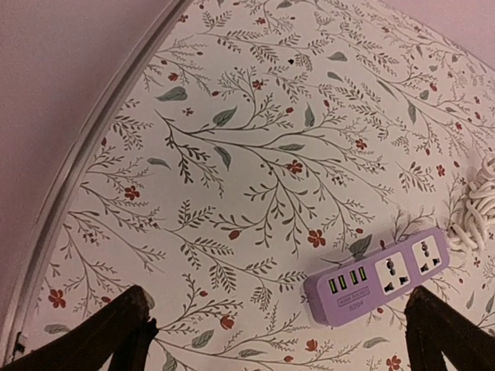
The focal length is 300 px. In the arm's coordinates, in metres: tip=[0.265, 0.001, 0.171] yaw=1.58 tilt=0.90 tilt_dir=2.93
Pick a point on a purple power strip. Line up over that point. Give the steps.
Purple power strip: pixel (343, 293)
Where the gripper would land: (225, 294)
Offset right in the image ≈ 0.098 m
Offset up in the image ≈ 0.000 m
Image right, in the arm's axes = (cos(yaw), sin(yaw)) = (cos(1.58), sin(1.58)) = (-0.009, 1.000)
Image up, in the arm's axes = (-sin(yaw), cos(yaw)) = (-1.000, -0.009)
Move = offset right × image right + offset up × image up = 0.098 × (-0.009, 1.000) + 0.000 × (-1.000, -0.009) = (-0.001, 0.098) m
Target = tip + move = (0.265, 0.001) + (-0.001, 0.098) = (0.264, 0.099) m
Distance to move = √((-0.001)² + 0.098²) = 0.098 m
Already lined up (within 0.02 m)? 0.098 ≥ 0.02, so no
